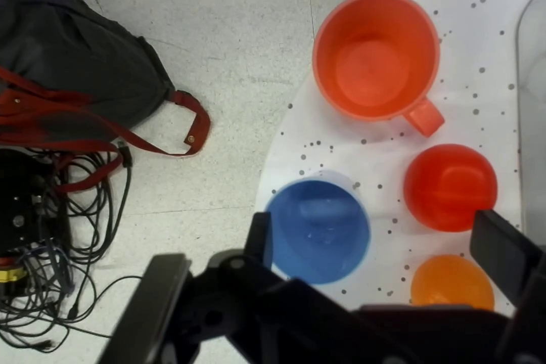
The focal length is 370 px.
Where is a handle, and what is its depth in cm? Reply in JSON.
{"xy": [424, 118], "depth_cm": 17.9}
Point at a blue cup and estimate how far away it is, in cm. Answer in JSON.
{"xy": [319, 216], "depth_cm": 22.6}
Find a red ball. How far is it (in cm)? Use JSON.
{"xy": [451, 182], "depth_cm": 17.8}
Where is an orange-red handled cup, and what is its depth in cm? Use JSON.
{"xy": [377, 41], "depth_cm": 20.4}
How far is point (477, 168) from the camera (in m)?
0.176
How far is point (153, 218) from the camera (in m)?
0.852
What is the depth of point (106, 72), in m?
0.620
